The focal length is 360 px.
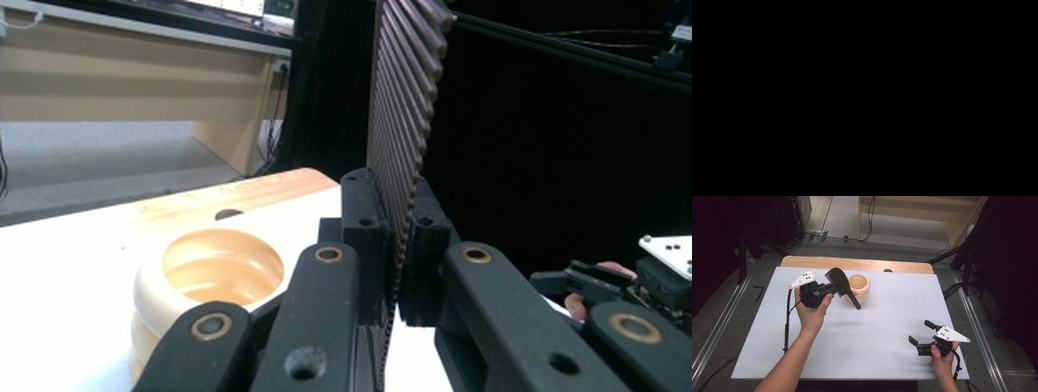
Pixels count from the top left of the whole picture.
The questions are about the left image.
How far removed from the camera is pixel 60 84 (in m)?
1.213

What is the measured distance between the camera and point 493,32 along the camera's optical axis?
104.8cm

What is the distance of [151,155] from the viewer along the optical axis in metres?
1.907

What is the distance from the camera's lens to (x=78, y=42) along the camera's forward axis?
3.914 feet

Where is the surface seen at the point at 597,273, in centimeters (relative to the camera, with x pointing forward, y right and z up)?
(37.3, 26.2, -8.0)

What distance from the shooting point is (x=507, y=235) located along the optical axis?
3.859 feet

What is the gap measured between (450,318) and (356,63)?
1.389m

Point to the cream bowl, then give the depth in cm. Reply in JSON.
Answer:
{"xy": [210, 273], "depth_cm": 26.2}

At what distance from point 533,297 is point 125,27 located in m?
1.546

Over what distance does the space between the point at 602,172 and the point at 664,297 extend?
0.834 metres

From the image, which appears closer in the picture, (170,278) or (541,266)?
(170,278)

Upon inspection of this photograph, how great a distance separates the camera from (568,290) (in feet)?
1.236

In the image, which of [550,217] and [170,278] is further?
[550,217]

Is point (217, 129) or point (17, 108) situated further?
point (217, 129)

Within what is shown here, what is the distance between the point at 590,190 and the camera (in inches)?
40.22

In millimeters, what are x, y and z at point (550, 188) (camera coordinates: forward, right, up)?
(1076, 610, 23)

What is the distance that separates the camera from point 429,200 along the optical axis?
9.6 cm

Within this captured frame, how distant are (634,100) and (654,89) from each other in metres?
0.044
